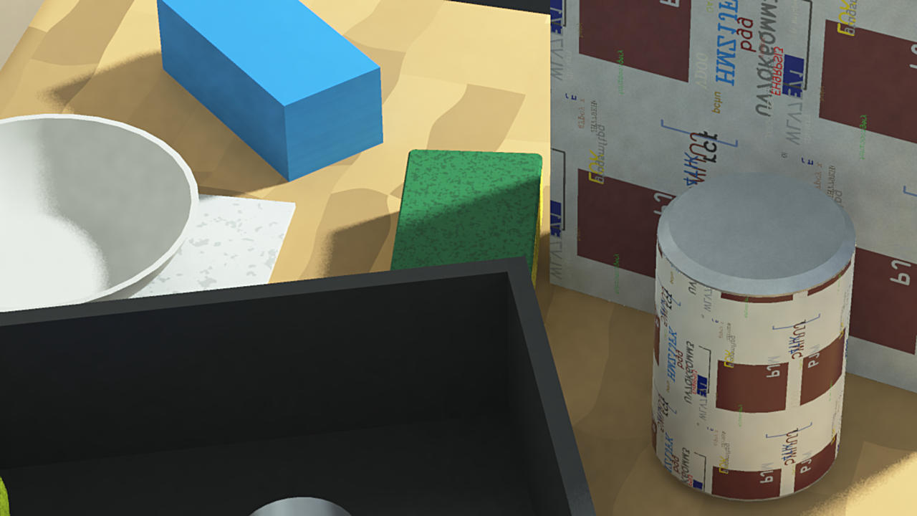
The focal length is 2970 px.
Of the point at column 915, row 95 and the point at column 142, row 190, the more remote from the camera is the point at column 142, row 190.
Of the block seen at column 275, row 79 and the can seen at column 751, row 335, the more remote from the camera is the block.
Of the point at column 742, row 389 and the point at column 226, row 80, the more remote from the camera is the point at column 226, row 80.
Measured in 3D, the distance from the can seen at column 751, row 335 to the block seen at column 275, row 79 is 0.31 meters.
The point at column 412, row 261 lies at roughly 1.22 meters from the camera.
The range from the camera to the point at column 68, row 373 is 1.14 meters.
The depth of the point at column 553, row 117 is 1.20 meters.
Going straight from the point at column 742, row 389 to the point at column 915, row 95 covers 0.13 meters.
